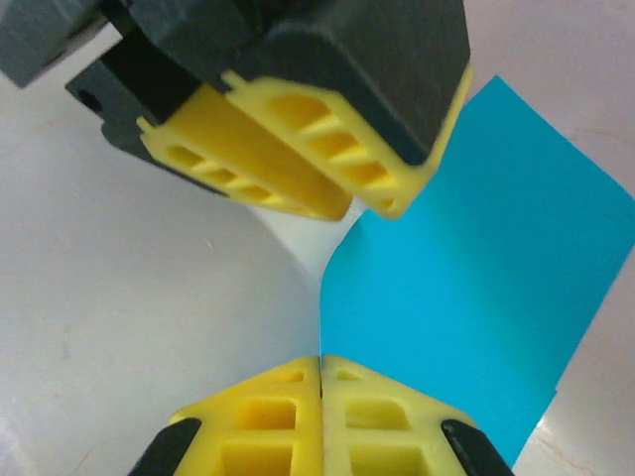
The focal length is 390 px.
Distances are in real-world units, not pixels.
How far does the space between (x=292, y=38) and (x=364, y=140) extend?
0.071ft

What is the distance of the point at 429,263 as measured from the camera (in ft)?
0.52

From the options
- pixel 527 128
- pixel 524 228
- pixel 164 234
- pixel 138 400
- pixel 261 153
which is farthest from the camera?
pixel 527 128

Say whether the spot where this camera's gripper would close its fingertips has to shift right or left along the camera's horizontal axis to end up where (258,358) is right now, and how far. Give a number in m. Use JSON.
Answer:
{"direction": "left", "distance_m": 0.021}

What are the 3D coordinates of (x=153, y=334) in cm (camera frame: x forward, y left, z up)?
(13.3, 5.6, -3.3)

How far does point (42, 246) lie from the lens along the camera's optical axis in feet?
0.46

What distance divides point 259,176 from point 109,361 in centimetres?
8.3

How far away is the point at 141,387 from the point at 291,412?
78 mm

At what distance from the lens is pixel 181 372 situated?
12.9 centimetres

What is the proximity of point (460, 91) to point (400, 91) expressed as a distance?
0.03 metres

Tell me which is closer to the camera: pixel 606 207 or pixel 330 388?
pixel 330 388

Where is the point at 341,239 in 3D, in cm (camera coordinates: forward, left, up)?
(15.8, -1.1, -0.1)

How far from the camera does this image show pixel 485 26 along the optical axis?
0.748 feet

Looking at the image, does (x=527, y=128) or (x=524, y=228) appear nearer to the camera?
(x=524, y=228)

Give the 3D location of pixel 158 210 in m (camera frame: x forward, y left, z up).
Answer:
(0.151, 0.061, 0.011)

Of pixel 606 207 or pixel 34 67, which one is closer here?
pixel 34 67

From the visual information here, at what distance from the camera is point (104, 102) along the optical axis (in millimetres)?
81

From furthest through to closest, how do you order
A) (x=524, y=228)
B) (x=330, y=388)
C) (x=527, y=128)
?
(x=527, y=128)
(x=524, y=228)
(x=330, y=388)

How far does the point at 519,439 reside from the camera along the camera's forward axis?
0.14 meters

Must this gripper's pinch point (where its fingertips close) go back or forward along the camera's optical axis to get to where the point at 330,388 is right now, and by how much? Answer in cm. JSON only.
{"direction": "back", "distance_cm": 2.0}

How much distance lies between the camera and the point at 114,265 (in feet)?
0.46

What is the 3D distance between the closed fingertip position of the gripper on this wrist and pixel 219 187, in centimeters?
5.6

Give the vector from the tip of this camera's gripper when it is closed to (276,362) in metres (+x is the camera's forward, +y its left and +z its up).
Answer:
(0.041, 0.015, -0.010)

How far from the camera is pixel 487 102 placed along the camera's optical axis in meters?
0.20

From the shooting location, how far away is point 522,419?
140 mm

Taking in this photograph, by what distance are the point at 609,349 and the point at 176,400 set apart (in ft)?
0.55

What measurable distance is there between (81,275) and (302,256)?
0.260 ft
